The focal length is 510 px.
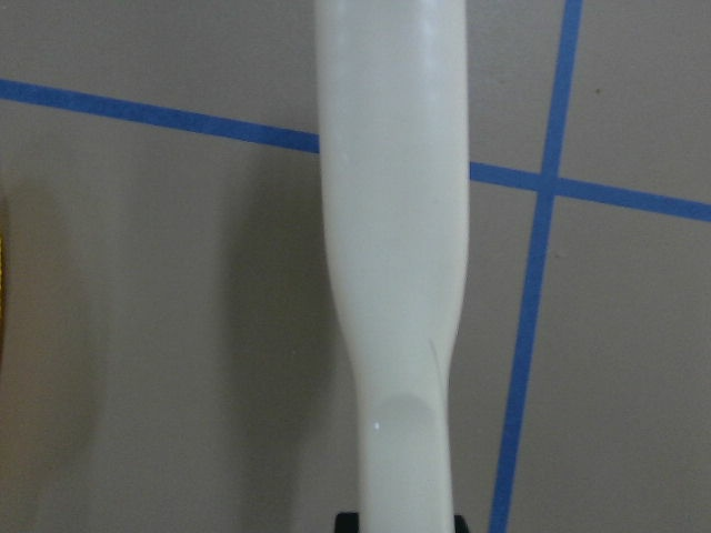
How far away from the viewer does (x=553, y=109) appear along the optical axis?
28.4 cm

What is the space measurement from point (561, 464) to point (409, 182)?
8.37 inches

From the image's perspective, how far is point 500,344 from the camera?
0.282 m

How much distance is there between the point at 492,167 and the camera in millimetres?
280

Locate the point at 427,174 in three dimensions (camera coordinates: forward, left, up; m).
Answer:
(0.154, -0.021, 0.027)

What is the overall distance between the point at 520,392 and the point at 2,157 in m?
0.299

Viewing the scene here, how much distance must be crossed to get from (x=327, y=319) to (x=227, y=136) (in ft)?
0.361

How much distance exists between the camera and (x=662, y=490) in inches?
11.38

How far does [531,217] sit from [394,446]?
0.181m

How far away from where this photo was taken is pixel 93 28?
264 millimetres

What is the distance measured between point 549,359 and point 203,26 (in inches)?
10.15

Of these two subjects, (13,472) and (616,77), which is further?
(616,77)

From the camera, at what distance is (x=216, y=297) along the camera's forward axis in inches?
10.61

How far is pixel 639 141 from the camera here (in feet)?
0.944

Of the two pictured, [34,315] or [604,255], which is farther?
[604,255]

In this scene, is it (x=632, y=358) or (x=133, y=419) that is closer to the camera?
(x=133, y=419)

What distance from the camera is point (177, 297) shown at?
0.268m

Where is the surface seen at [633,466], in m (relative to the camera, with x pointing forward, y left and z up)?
(0.288, -0.156, -0.114)

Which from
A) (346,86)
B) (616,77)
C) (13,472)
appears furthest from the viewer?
(616,77)

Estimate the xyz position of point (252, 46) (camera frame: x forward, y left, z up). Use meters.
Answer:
(0.271, 0.055, 0.115)

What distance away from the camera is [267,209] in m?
0.271

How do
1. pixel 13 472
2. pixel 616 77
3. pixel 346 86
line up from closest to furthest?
pixel 346 86, pixel 13 472, pixel 616 77

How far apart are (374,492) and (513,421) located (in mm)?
165
